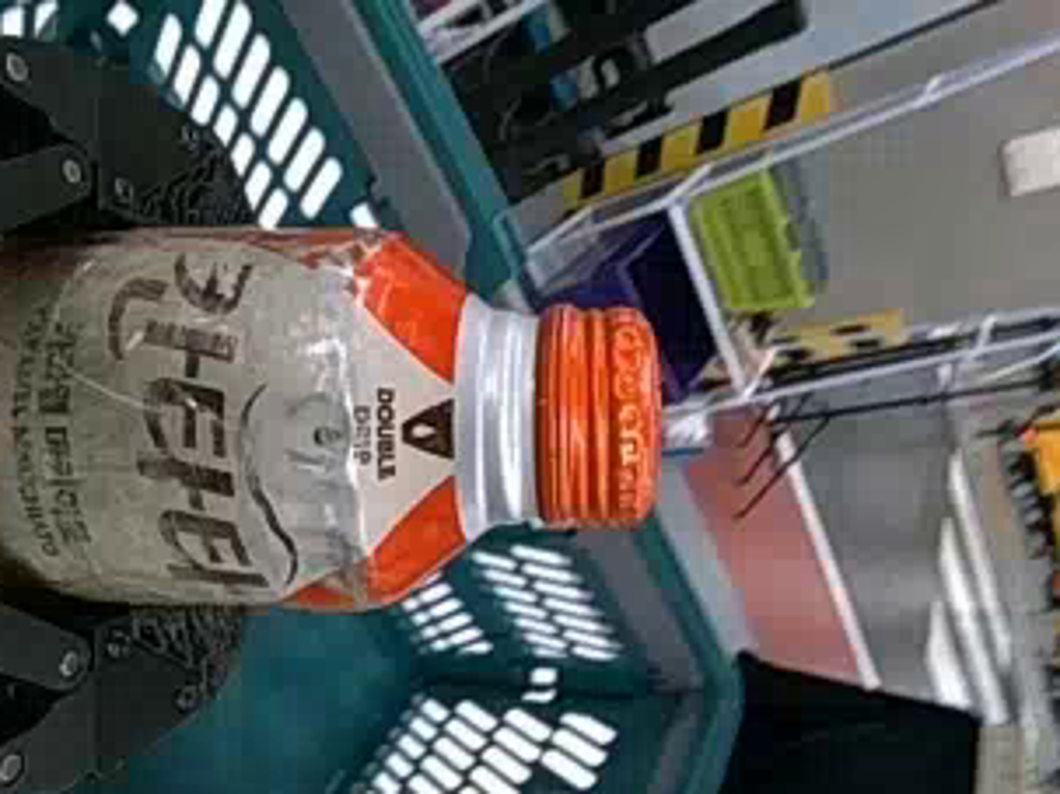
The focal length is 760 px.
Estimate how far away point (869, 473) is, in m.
3.103
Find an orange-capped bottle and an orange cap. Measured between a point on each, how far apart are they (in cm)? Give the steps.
Orange-capped bottle: at (232, 417), depth: about 11.6 cm
Orange cap: at (599, 452), depth: about 12.5 cm
Difference across the image: about 5.7 cm
Depth difference = 12.5 - 11.6 = 0.9 cm
Total distance = sqrt(difference across the image^2 + depth difference^2) = sqrt(5.7^2 + 0.9^2) = 5.8 cm
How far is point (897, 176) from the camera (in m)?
1.826
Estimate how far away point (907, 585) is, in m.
3.217
